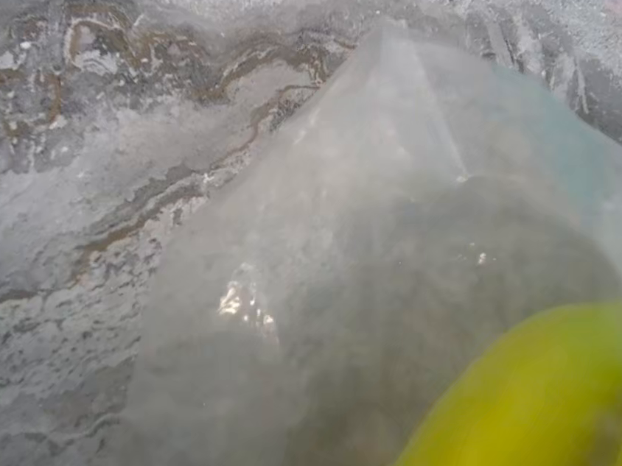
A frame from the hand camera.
depth to the surface at (254,294) - 13.8 centimetres
spatial distance the surface at (254,294) to the surface at (251,54) - 6.9 centimetres
foreground pick, the surface at (259,445) vs the surface at (251,54) - the surface at (259,445)
